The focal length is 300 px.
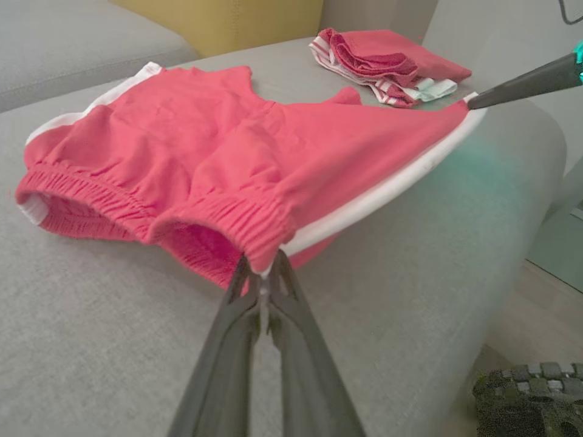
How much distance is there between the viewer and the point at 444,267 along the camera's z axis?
0.790 ft

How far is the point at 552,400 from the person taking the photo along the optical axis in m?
0.37

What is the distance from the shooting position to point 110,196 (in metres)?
0.15

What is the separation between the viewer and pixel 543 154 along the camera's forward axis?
406 mm

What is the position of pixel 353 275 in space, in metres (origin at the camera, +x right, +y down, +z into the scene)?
(0.042, 0.040, 0.210)

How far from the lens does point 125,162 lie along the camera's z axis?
0.557 feet

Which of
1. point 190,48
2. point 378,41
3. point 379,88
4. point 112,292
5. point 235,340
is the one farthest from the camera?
point 190,48

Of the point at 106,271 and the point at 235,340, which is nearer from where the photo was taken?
the point at 235,340

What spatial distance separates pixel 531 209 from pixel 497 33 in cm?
72.8

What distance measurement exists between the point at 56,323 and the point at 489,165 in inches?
16.53

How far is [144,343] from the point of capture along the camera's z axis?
0.493 ft

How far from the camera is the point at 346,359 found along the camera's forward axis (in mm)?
174

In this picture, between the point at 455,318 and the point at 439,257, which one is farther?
the point at 439,257

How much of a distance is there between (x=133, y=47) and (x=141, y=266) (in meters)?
0.55

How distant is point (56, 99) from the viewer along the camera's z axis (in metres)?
0.31

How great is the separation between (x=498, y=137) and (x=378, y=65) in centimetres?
17.8

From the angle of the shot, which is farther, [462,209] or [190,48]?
[190,48]

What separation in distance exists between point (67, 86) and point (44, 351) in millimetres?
495

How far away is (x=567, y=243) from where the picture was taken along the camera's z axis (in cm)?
70.4

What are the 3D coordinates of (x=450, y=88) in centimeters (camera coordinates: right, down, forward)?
(22.0, -18.0, 43.7)

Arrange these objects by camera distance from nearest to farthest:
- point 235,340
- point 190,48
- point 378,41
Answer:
point 235,340
point 378,41
point 190,48

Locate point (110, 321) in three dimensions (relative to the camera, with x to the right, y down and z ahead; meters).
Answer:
(-0.101, 0.057, 0.153)

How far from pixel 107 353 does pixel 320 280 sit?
13.3cm
